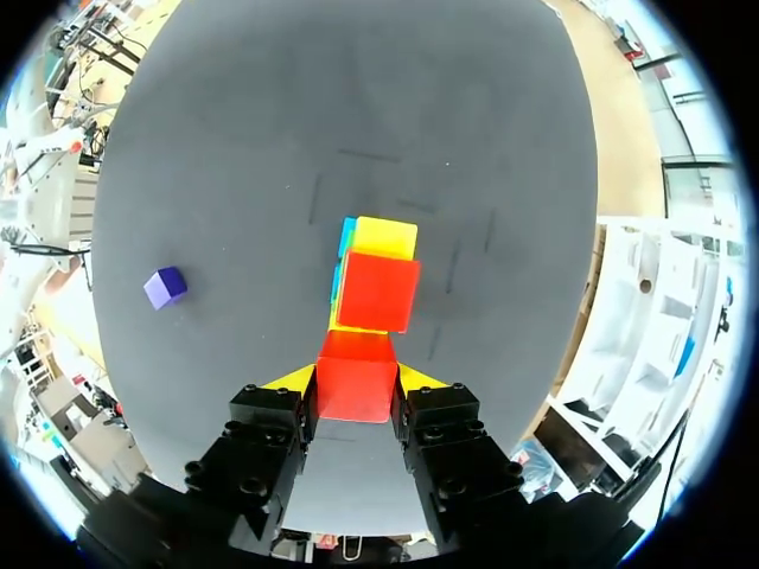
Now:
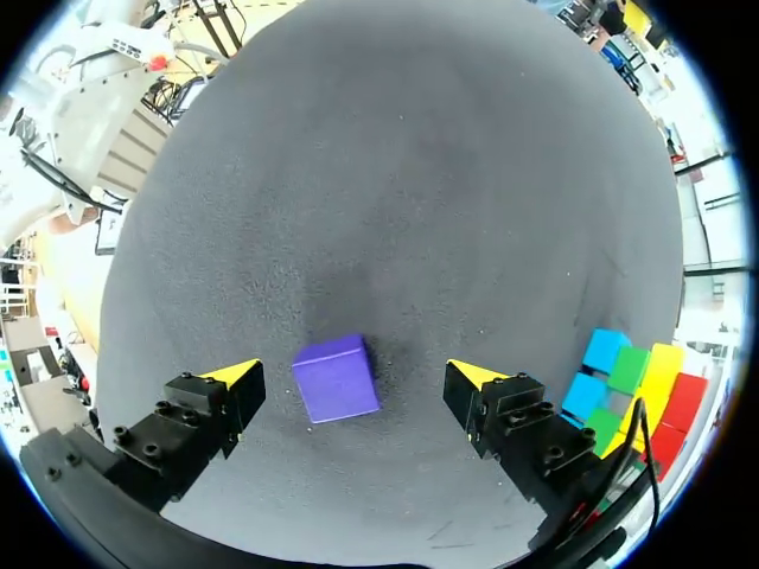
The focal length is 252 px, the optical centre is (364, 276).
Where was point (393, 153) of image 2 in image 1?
[171, 179]
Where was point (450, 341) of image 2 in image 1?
[209, 261]
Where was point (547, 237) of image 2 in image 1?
[254, 177]
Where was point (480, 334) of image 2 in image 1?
[222, 252]
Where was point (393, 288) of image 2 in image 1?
[181, 243]
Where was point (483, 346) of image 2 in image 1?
[226, 258]
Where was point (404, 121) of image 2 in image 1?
[174, 156]
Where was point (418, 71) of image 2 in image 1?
[181, 115]
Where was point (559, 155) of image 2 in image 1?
[271, 108]
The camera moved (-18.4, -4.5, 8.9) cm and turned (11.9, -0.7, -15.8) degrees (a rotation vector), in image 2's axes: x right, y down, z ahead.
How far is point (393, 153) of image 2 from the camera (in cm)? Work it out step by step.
In image 1: (171, 179)
Lens distortion: too large to triangulate
Depth by eye ≈ 12.3 cm
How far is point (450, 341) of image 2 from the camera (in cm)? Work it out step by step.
In image 1: (209, 261)
Lens distortion: too large to triangulate
Depth by eye ≈ 12.0 cm
